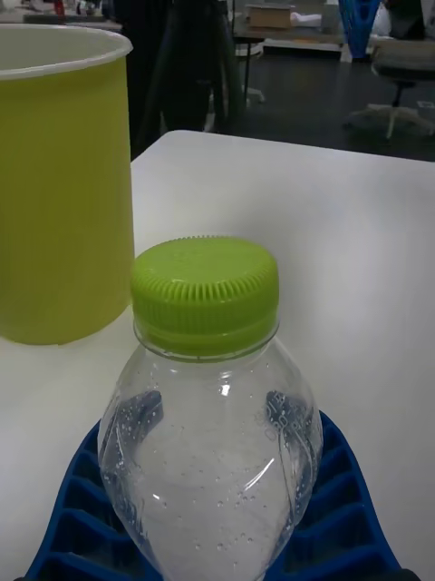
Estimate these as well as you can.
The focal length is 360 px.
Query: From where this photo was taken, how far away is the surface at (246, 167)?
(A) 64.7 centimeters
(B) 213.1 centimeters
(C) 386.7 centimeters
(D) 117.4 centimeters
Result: A
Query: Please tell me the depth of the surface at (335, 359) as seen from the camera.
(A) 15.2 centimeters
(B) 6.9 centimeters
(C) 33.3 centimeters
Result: C
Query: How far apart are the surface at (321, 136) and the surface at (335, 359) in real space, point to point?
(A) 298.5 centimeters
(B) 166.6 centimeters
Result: A
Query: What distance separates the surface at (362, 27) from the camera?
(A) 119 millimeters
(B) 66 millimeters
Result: A
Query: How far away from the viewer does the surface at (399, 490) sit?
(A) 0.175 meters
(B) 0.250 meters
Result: B
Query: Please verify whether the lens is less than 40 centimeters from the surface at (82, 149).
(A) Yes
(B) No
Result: A
